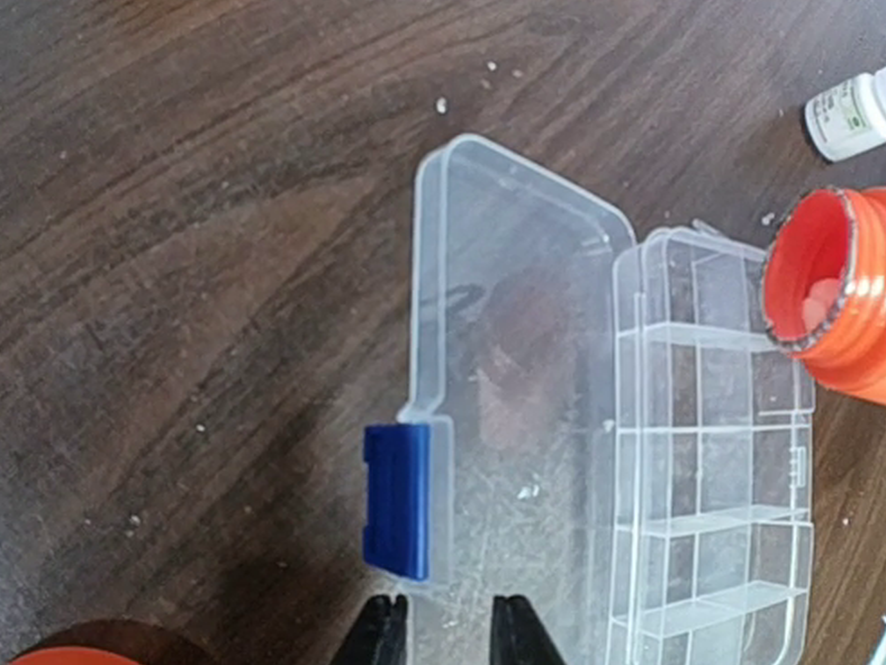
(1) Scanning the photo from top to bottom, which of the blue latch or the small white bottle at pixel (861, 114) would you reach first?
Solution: The small white bottle
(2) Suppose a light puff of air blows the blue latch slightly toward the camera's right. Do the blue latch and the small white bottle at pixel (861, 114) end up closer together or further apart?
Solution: Closer together
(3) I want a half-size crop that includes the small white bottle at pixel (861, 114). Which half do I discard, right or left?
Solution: Left
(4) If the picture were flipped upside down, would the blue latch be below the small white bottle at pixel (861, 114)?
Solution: No
